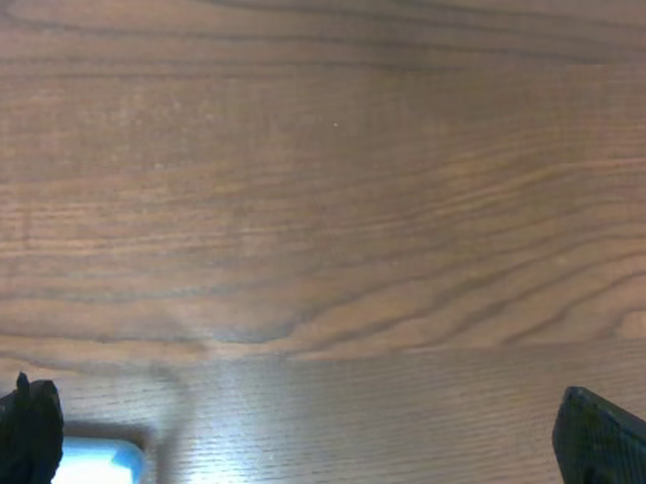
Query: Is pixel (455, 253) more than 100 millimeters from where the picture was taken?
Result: Yes.
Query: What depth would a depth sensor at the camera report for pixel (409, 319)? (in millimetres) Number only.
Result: 336
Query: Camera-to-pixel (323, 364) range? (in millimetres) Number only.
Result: 331
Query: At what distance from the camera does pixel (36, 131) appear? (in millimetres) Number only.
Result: 325
